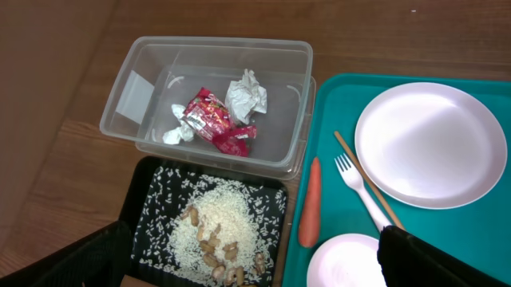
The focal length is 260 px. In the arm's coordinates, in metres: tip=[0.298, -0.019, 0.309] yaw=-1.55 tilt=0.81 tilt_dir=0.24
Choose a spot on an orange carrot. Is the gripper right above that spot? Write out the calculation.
Orange carrot: at (311, 212)
Going straight down, the gripper lands at: (301, 234)
Offset right in the picture ≈ 0.016 m
Offset up in the picture ≈ 0.030 m
Picture right, in the arm's axes = (cos(yaw), sin(yaw)) = (cos(-1.55), sin(-1.55)) = (0.021, -1.000)
Picture up, in the arm's axes = (-sin(yaw), cos(yaw)) = (1.000, 0.021)
Move = offset right × picture right + offset up × picture up = 0.016 × (0.021, -1.000) + 0.030 × (1.000, 0.021) = (0.030, -0.015) m
New position = tip + move = (0.298, -0.019) + (0.030, -0.015) = (0.328, -0.034) m
Distance to move = √(0.030² + (-0.015)²) = 0.034 m
Lined up (within 0.02 m)? 0.034 ≥ 0.02, so no
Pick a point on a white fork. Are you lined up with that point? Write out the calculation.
White fork: at (350, 174)
Going straight down, the gripper lands at: (301, 234)
Offset right in the picture ≈ 0.074 m
Offset up in the picture ≈ 0.084 m
Picture right, in the arm's axes = (cos(yaw), sin(yaw)) = (cos(-1.55), sin(-1.55)) = (0.021, -1.000)
Picture up, in the arm's axes = (-sin(yaw), cos(yaw)) = (1.000, 0.021)
Move = offset right × picture right + offset up × picture up = 0.074 × (0.021, -1.000) + 0.084 × (1.000, 0.021) = (0.086, -0.072) m
New position = tip + move = (0.298, -0.019) + (0.086, -0.072) = (0.384, -0.091) m
Distance to move = √(0.086² + (-0.072)²) = 0.112 m
Lined up (within 0.02 m)? 0.112 ≥ 0.02, so no
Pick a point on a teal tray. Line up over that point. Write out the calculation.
Teal tray: at (467, 230)
Going straight down, the gripper lands at: (301, 234)
Offset right in the picture ≈ 0.212 m
Offset up in the picture ≈ 0.006 m
Picture right, in the arm's axes = (cos(yaw), sin(yaw)) = (cos(-1.55), sin(-1.55)) = (0.021, -1.000)
Picture up, in the arm's axes = (-sin(yaw), cos(yaw)) = (1.000, 0.021)
Move = offset right × picture right + offset up × picture up = 0.212 × (0.021, -1.000) + 0.006 × (1.000, 0.021) = (0.010, -0.212) m
New position = tip + move = (0.298, -0.019) + (0.010, -0.212) = (0.308, -0.231) m
Distance to move = √(0.010² + (-0.212)²) = 0.212 m
Lined up before moving (within 0.02 m)? 0.212 ≥ 0.02, so no
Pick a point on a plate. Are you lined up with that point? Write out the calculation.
Plate: at (432, 147)
Going straight down, the gripper lands at: (301, 234)
Offset right in the picture ≈ 0.192 m
Offset up in the picture ≈ 0.119 m
Picture right, in the arm's axes = (cos(yaw), sin(yaw)) = (cos(-1.55), sin(-1.55)) = (0.021, -1.000)
Picture up, in the arm's axes = (-sin(yaw), cos(yaw)) = (1.000, 0.021)
Move = offset right × picture right + offset up × picture up = 0.192 × (0.021, -1.000) + 0.119 × (1.000, 0.021) = (0.123, -0.190) m
New position = tip + move = (0.298, -0.019) + (0.123, -0.190) = (0.421, -0.209) m
Distance to move = √(0.123² + (-0.190)²) = 0.226 m
Lined up (within 0.02 m)? 0.226 ≥ 0.02, so no
